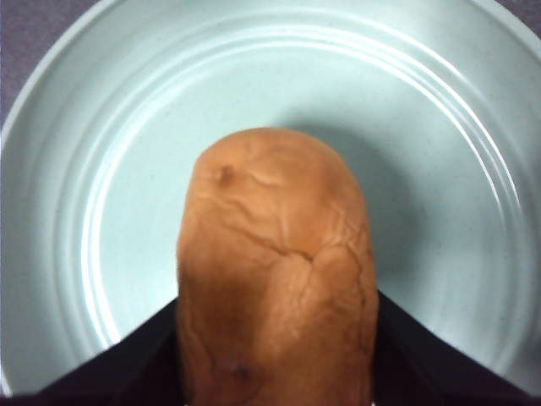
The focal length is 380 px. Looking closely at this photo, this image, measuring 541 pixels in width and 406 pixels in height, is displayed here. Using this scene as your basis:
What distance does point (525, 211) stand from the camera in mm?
111

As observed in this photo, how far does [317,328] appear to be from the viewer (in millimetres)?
76

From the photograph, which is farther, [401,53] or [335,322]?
[401,53]

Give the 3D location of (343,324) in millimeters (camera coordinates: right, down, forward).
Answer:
(13, 25, 78)

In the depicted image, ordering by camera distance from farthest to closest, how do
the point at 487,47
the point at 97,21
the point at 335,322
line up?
the point at 97,21
the point at 487,47
the point at 335,322

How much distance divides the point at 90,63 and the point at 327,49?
7.9 cm

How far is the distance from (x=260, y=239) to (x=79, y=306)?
0.330 feet

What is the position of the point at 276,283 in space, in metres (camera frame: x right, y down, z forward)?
(0.000, 0.017, 0.077)

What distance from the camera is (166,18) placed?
12.4 cm

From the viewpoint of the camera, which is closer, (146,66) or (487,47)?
(487,47)

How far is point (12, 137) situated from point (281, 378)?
0.397ft

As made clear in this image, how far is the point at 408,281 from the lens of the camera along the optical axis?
0.120m

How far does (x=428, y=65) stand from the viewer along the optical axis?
112mm

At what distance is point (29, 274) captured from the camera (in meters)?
0.142

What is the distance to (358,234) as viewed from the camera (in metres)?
0.086

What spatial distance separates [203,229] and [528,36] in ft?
0.309

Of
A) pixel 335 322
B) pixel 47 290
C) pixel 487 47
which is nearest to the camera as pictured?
pixel 335 322

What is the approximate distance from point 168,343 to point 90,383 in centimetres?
2.0

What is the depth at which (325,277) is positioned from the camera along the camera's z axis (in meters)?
0.079

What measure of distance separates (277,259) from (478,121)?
0.245ft

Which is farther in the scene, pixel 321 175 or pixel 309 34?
pixel 309 34

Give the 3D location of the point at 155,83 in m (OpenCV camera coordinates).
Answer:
(-0.042, -0.041, 0.133)

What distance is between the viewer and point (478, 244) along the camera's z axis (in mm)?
115
